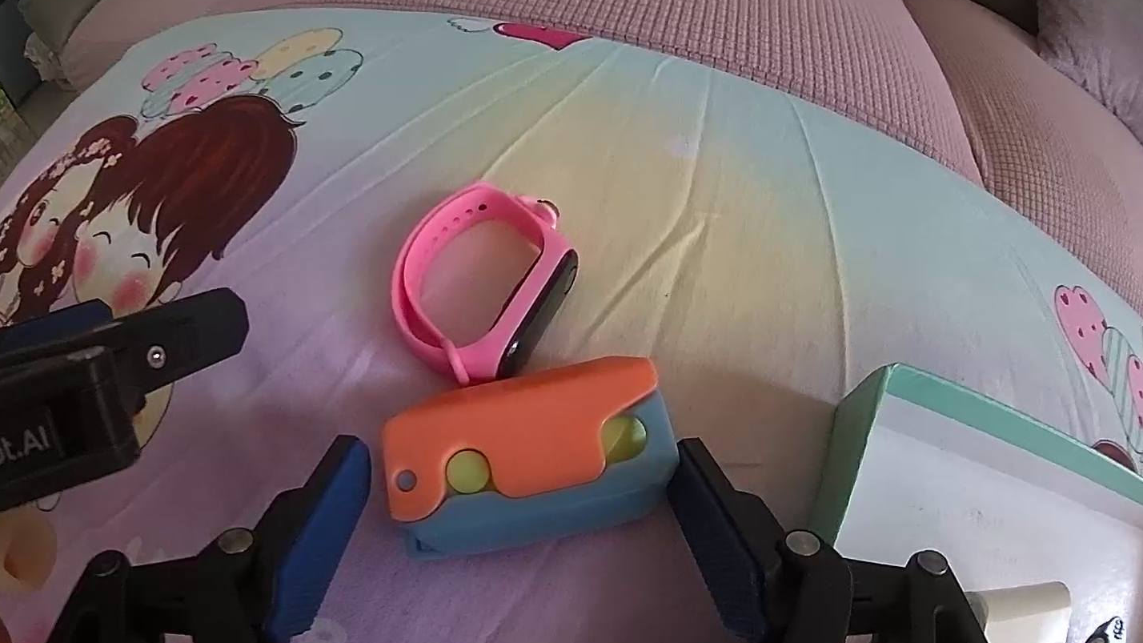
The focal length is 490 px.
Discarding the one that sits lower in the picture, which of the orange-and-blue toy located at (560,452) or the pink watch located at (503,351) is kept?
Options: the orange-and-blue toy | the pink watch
the pink watch
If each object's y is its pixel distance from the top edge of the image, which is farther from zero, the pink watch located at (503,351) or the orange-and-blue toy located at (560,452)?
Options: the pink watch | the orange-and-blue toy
the orange-and-blue toy
